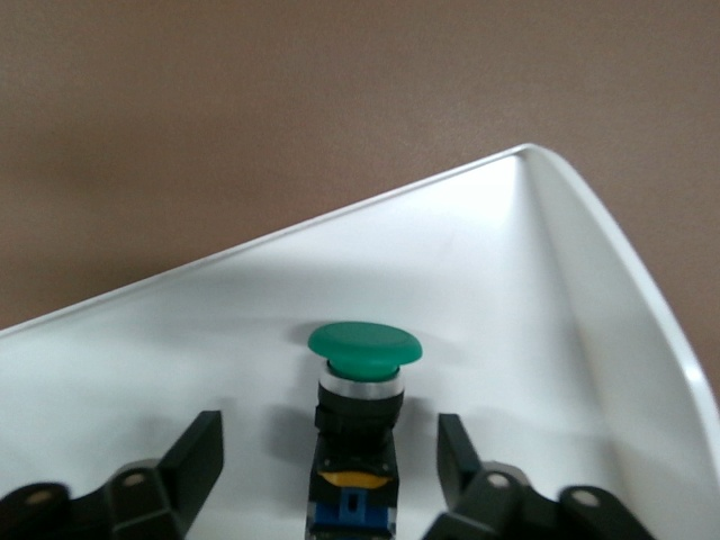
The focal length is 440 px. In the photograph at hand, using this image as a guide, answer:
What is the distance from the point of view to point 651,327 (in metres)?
0.14

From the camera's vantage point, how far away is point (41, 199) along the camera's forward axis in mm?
241

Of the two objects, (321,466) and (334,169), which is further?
(334,169)

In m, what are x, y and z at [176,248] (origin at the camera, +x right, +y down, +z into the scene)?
(-0.106, -0.013, 0.245)

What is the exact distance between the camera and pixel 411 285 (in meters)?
0.17

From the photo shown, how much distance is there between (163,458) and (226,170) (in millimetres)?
163

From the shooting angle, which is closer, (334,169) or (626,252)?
(626,252)

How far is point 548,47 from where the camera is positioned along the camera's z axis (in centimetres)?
23.4

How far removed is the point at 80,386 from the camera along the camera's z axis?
0.583 feet

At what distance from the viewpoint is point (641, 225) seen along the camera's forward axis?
0.805ft

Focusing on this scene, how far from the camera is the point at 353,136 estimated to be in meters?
0.24

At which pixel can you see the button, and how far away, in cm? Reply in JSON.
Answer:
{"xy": [360, 422], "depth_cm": 15.0}

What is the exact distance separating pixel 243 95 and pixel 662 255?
0.25 meters

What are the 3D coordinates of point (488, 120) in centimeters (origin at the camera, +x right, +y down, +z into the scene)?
(6.9, -8.3, 23.8)

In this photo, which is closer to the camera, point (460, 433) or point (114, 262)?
point (460, 433)

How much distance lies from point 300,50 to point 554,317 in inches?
7.35

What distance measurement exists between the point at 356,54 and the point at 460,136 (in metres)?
0.07

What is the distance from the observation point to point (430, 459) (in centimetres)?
18.6
